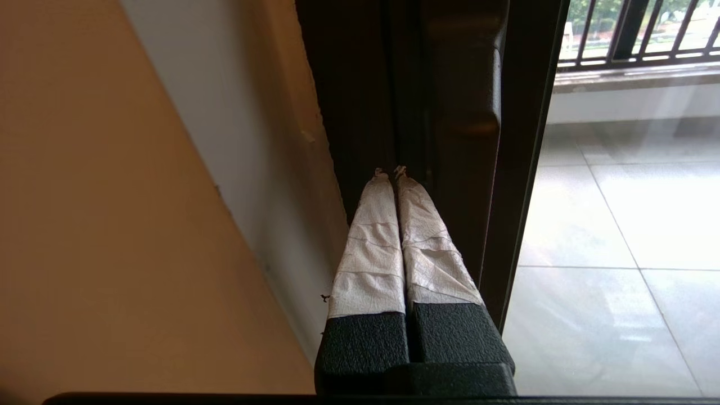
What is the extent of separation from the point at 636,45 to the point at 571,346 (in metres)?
1.359

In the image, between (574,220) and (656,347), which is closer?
(656,347)

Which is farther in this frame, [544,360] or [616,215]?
[616,215]

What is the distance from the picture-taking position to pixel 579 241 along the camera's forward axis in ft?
4.385

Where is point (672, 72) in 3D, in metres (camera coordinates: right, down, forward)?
(1.349, -0.588, 1.556)

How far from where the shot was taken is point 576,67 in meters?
1.675

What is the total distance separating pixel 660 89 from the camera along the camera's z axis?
5.036 feet

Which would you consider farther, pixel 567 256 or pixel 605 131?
pixel 605 131

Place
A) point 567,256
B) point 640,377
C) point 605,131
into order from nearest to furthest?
point 640,377, point 567,256, point 605,131

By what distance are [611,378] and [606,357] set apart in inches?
2.37

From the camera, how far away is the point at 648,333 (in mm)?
1066

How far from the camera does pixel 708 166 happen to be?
1487 mm

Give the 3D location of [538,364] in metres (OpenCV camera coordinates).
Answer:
(0.523, 0.454, 1.059)

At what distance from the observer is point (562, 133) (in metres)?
1.739

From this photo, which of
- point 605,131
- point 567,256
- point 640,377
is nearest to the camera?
point 640,377

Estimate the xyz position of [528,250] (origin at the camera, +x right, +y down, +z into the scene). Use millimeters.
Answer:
(619, 152, 1333)

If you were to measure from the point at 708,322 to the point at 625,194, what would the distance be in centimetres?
55.2

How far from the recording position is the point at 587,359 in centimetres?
104.4

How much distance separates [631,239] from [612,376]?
21.58 inches

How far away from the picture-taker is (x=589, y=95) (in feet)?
5.224

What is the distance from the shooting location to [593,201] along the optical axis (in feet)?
4.788

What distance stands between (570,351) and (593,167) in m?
0.891

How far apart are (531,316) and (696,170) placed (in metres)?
1.028
